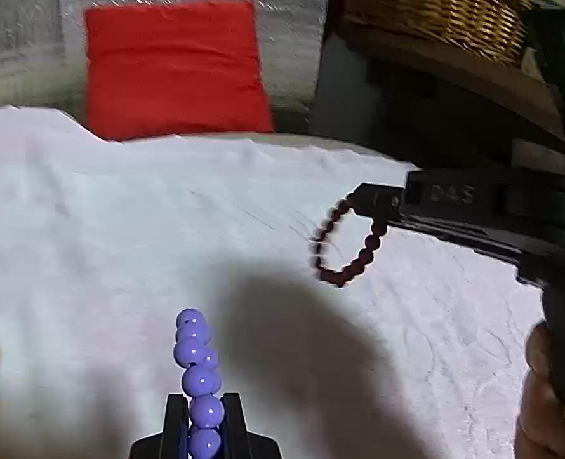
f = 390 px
* **the white cloth at 82,223 ↔ pixel 307,426 distance:** 295mm.
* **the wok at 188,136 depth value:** Not visible.
